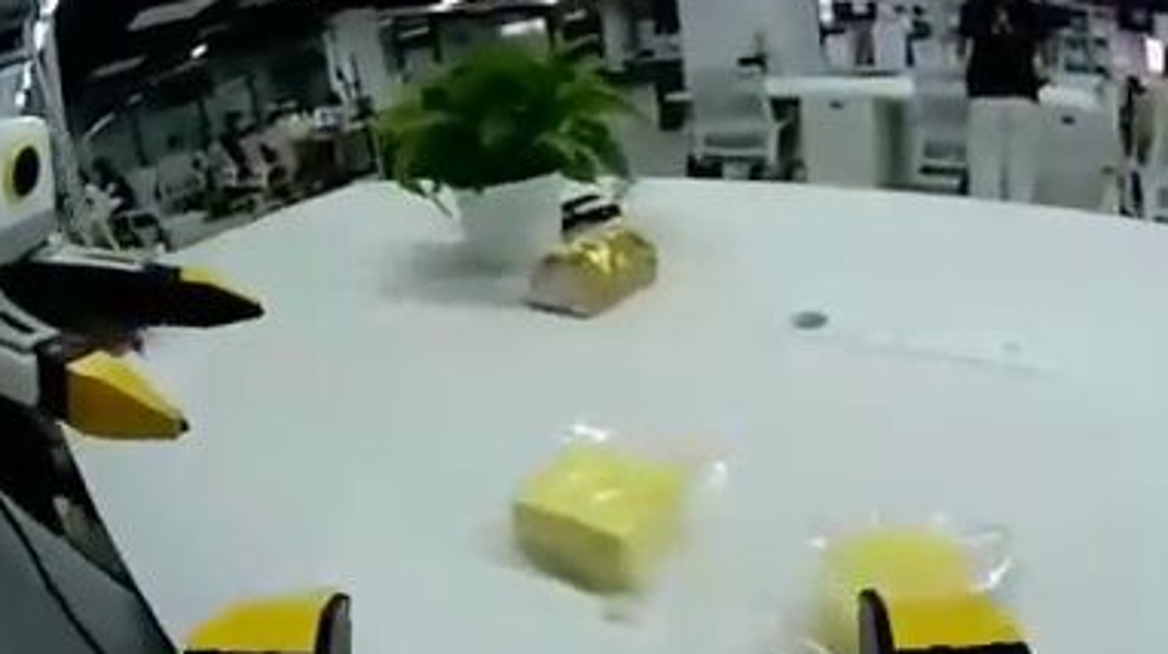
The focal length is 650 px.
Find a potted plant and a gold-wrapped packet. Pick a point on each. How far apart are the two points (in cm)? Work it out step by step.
Potted plant: at (515, 120), depth ~ 81.5 cm
Gold-wrapped packet: at (588, 273), depth ~ 72.5 cm
Gap across the image ~ 23.1 cm
Depth gap = 81.5 - 72.5 = 9.0 cm
Distance = sqrt(gap across the image**2 + depth gap**2) = sqrt(23.1**2 + 9.0**2) = 24.8 cm
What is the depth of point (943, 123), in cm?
274.0
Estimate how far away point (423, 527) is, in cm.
42.6
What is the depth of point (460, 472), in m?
0.485
